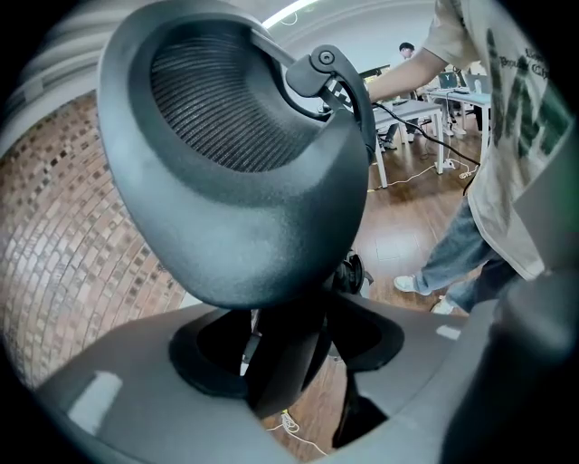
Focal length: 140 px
the surface at (383,199) camera distance (inches): 50
farther object (the surface at (393,225) | the surface at (390,142)): surface at (390,142)
farthest of the surface at (394,194) and the surface at (171,289): surface at (394,194)
distance from camera to the surface at (404,215) (inches): 41
the surface at (383,199) → the surface at (404,215) length (inches): 12
the surface at (399,269) depth value (inches): 32
